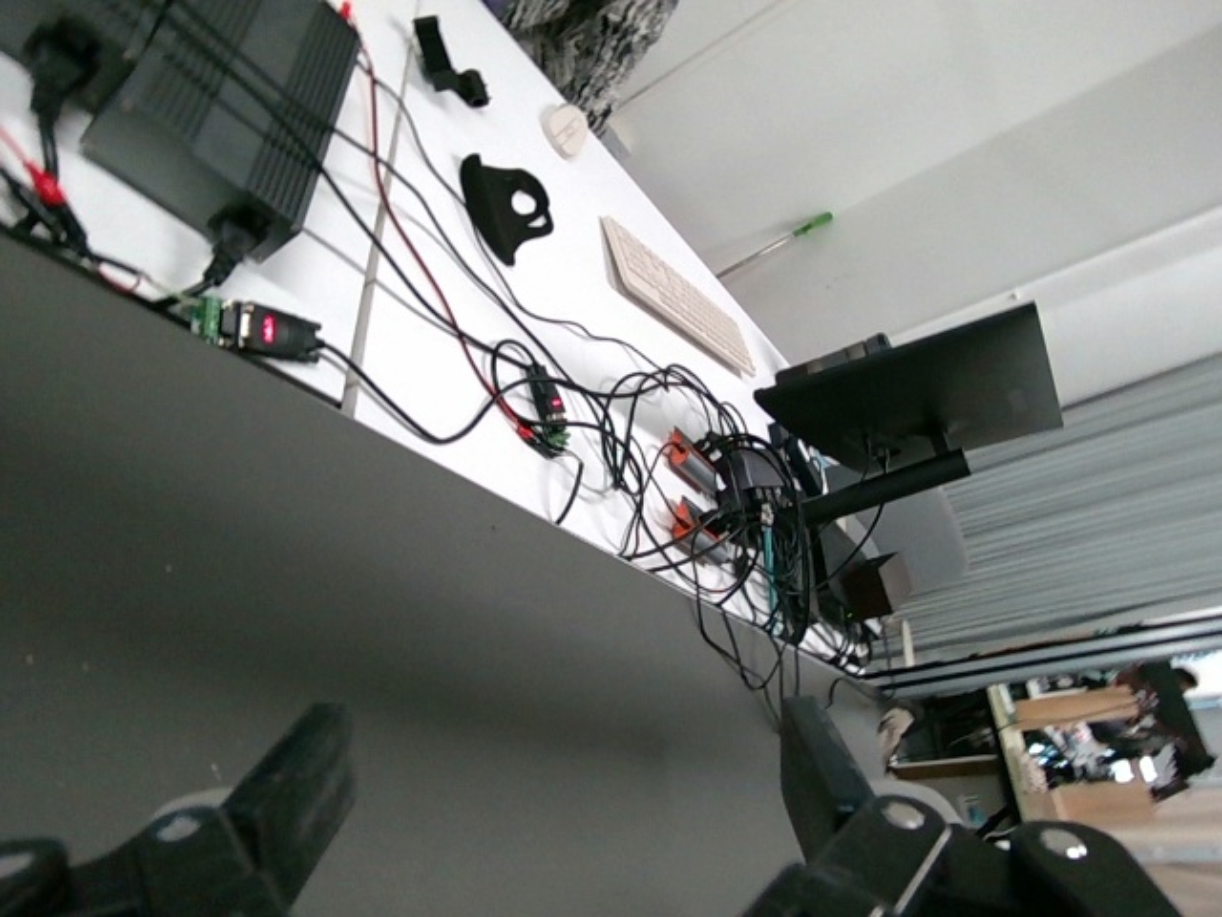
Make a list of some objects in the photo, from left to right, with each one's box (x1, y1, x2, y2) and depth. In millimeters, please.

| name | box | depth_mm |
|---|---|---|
| red cable | [0, 126, 67, 206] | 401 |
| black cable | [36, 115, 59, 180] | 414 |
| black plastic part | [82, 0, 359, 260] | 479 |
| black plastic part | [221, 302, 321, 361] | 492 |
| black plastic part | [414, 17, 489, 107] | 781 |
| black plastic part | [460, 155, 554, 266] | 805 |
| black plastic part | [527, 363, 565, 424] | 775 |
| white computer mouse | [542, 103, 590, 159] | 1010 |
| white keyboard | [601, 216, 754, 374] | 1076 |
| black computer monitor | [754, 304, 1062, 522] | 975 |
| black plastic part | [769, 422, 823, 497] | 1384 |
| black plastic part | [802, 449, 970, 525] | 1047 |
| grey curtain | [901, 357, 1222, 657] | 2250 |

